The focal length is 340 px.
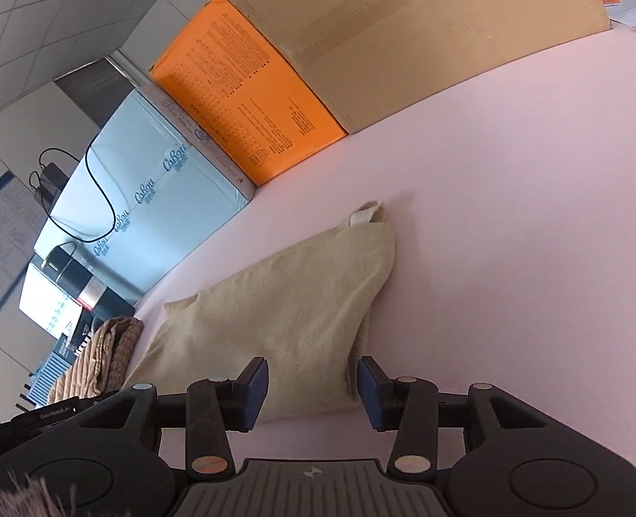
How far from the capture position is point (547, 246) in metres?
0.153

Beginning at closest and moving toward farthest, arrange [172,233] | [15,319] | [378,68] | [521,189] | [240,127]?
[521,189]
[378,68]
[240,127]
[172,233]
[15,319]

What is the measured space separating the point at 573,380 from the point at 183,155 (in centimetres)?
55.4

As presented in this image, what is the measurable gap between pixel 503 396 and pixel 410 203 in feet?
0.666

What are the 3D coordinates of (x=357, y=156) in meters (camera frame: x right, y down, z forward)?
(0.048, -0.123, 0.402)

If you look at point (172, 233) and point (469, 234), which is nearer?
point (469, 234)

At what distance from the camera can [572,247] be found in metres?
0.141

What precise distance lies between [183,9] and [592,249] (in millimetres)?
4033

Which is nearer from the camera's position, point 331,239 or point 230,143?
point 331,239

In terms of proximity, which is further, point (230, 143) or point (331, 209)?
point (230, 143)

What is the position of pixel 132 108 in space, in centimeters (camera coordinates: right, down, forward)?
(-28.7, -24.0, 45.2)

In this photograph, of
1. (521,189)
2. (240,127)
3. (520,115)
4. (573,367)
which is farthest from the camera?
(240,127)

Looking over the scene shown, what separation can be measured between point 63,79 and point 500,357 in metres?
4.092

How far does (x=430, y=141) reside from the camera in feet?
1.024

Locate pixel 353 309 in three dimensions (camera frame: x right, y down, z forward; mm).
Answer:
(21, 30, 205)

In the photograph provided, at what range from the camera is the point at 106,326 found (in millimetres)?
498

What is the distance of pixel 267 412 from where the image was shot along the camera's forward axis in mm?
191

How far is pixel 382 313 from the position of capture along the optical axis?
0.667ft

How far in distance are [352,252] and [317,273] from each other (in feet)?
0.108

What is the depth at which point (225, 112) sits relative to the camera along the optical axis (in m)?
0.498

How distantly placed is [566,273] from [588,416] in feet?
0.234

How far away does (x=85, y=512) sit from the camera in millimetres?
34

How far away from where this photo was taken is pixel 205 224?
585 millimetres
